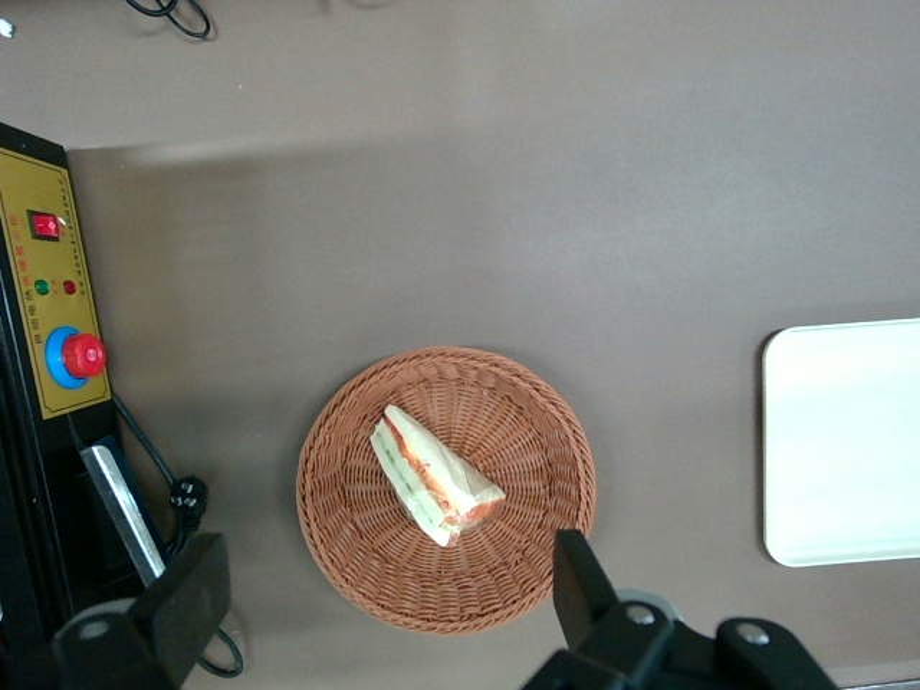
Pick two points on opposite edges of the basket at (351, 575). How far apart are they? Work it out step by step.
Physical size ≈ 29.4 cm
Edges: (366, 612), (521, 365)
Size in pixels = √((521 - 366)² + (612 - 365)²) = 292 px
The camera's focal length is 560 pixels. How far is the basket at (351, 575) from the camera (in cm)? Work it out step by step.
Distance from the camera = focal length × physical size / size in pixels = 560 × 29.4 / 292 = 56.4 cm
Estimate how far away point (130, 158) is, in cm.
56.3
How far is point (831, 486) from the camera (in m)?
0.605
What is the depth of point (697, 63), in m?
0.563
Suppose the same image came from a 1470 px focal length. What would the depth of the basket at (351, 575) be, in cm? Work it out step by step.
Distance from the camera = focal length × physical size / size in pixels = 1470 × 29.4 / 292 = 148.0 cm
